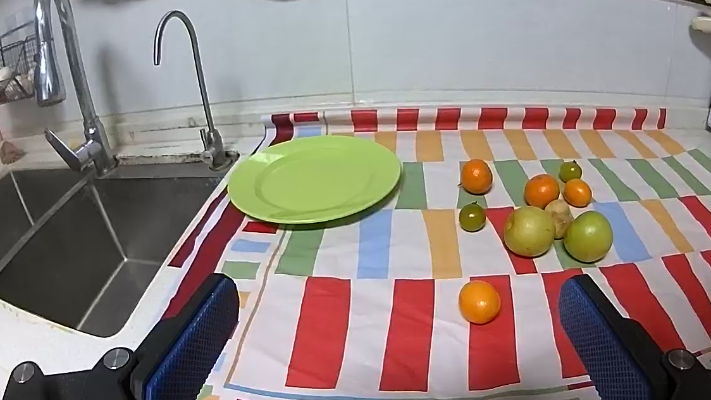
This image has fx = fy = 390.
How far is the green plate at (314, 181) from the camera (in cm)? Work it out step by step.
Actual size ≈ 22.1 cm
Opposite edges: (227, 187), (401, 172)
Size in the image = √((401 - 227)² + (187 - 172)²) = 175 px
Distance from the camera = focal length · actual size / size in the image = 390 · 22.1 / 175 = 49.3 cm
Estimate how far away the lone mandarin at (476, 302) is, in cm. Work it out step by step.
Actual size ≈ 3.3 cm
Opposite edges: (458, 302), (500, 302)
Size in the image = 500 - 458 = 42 px
Distance from the camera = focal length · actual size / size in the image = 390 · 3.3 / 42 = 30.6 cm
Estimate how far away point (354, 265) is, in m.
0.36
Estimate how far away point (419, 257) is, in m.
0.37
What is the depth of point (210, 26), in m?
0.57
